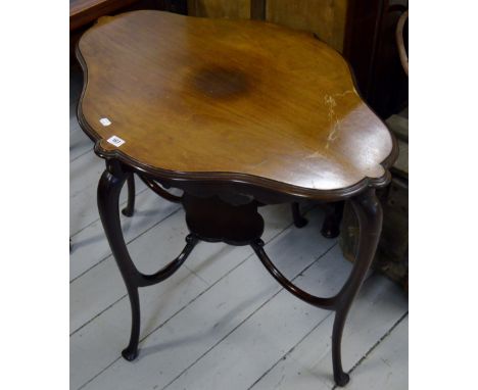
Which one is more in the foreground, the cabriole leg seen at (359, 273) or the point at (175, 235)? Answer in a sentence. From the camera's viewpoint, the closer of the cabriole leg seen at (359, 273) and the point at (175, 235) is the cabriole leg seen at (359, 273).
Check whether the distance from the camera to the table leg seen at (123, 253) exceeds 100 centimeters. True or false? True.
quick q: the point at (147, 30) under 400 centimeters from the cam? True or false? True.
